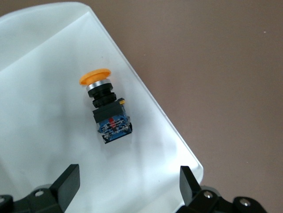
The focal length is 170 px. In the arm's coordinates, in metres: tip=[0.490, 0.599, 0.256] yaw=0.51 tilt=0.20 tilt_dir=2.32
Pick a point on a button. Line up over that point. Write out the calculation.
Button: at (108, 113)
Going straight down, the gripper lands at: (135, 158)
Gap right in the image ≈ -0.027 m
Gap up in the image ≈ 0.055 m
Image right, in the arm's axes = (cos(yaw), sin(yaw)) = (cos(0.51), sin(0.51)) = (0.873, 0.488)
Image up, in the arm's axes = (-sin(yaw), cos(yaw)) = (-0.488, 0.873)
Move = gap right × image right + gap up × image up = -0.027 × (0.873, 0.488) + 0.055 × (-0.488, 0.873) = (-0.050, 0.035) m
Goal = tip + move = (0.490, 0.599) + (-0.050, 0.035) = (0.440, 0.634) m
Length of the move = √((-0.050)² + 0.035²) = 0.061 m
Lined up to begin with (within 0.02 m)? 0.061 ≥ 0.02, so no
